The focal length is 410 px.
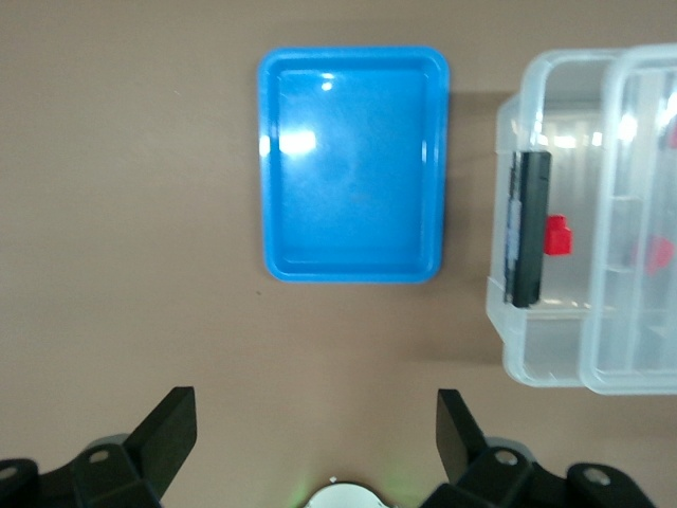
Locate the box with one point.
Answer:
[540,349]

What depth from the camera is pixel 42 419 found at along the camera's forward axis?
0.72m

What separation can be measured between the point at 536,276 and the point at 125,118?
610 millimetres

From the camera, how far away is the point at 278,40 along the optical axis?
1.905ft

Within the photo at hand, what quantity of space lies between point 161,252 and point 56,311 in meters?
0.21

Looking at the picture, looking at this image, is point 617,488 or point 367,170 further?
point 367,170

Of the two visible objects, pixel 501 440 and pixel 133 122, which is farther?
pixel 501 440

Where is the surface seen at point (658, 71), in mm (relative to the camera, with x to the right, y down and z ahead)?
(320, -189, 411)

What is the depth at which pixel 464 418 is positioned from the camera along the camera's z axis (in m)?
0.13

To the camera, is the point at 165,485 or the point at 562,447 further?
the point at 562,447

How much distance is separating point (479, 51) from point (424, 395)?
53.9 cm

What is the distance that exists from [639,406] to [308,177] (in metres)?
0.67

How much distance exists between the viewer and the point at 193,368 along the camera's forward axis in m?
0.69

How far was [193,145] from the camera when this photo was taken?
24.18 inches

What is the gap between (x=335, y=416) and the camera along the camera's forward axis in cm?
70.3

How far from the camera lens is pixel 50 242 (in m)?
0.65

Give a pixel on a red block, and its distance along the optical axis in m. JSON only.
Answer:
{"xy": [557, 236], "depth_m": 0.588}

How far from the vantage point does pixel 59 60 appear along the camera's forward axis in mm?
594

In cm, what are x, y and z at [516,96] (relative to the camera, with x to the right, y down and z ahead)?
(23.0, -21.3, 53.6)
